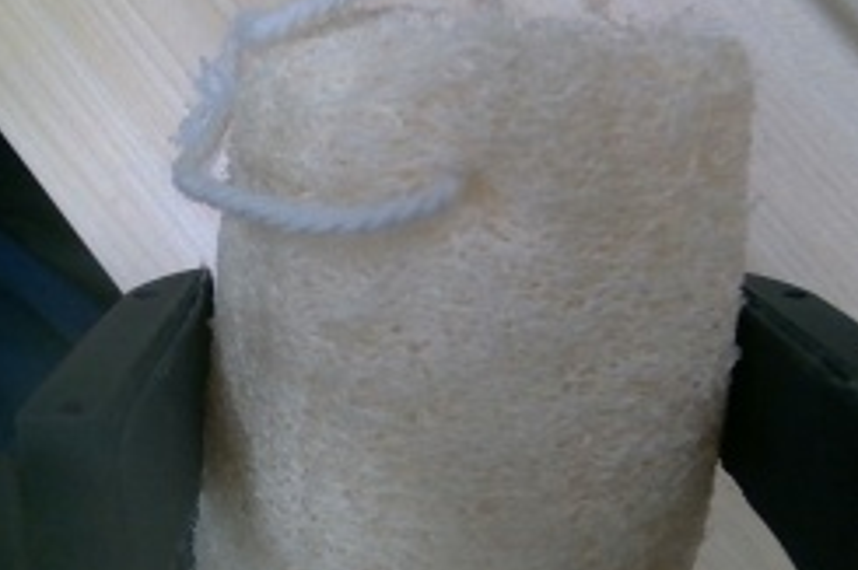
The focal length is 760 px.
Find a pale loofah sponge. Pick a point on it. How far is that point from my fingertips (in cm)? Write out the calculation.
Where the fingertips would meet: pixel (451, 316), depth ≈ 11.2 cm
Pale loofah sponge: pixel (478, 351), depth ≈ 7.2 cm
Ahead = object depth - fingertip depth = 7.2 - 11.2 = -4.0 cm
Right of the fingertips ≈ -0.1 cm
Down from the fingertips ≈ 0.1 cm
Distance = √(ahead² + right² + down²) = √((-4.0)² + (-0.1)² + 0.1²) = 4.0 cm
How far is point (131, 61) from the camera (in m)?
0.214
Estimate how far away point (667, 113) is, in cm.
7.0
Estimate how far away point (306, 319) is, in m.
0.075
